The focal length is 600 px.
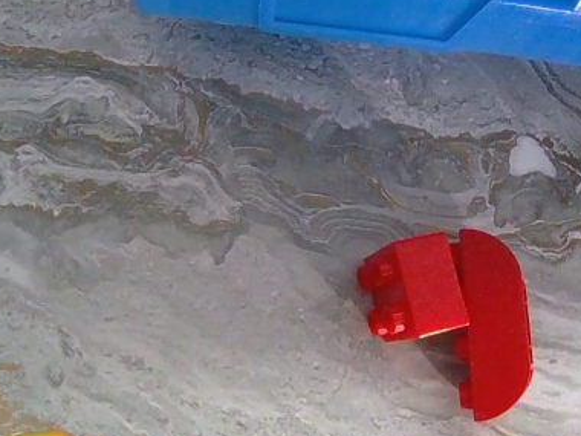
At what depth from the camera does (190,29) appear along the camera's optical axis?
229mm

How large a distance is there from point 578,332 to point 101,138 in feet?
0.639

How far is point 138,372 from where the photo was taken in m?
0.197

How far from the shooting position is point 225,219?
0.214 metres

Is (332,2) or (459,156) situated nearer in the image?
(332,2)

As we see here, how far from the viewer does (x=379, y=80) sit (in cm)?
24.0

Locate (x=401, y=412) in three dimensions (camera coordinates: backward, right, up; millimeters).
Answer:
(-209, 39, -69)

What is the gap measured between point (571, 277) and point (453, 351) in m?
0.061

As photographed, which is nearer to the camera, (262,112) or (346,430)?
(346,430)

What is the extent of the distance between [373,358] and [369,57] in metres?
0.118

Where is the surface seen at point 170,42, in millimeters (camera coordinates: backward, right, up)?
(-227, -44, 65)

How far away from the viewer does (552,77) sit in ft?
0.843

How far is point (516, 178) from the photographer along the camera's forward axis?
241 mm

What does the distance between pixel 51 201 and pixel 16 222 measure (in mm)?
13

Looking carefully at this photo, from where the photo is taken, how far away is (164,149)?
0.710ft

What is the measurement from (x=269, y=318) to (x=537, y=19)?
0.137 m

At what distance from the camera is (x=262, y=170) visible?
0.221 meters

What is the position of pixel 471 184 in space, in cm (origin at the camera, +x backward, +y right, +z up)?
(-23.6, 7.2, 1.3)

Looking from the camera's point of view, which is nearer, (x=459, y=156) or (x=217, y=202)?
(x=217, y=202)

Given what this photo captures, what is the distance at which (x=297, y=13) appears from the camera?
0.658 ft

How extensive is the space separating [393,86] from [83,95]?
11.7 cm
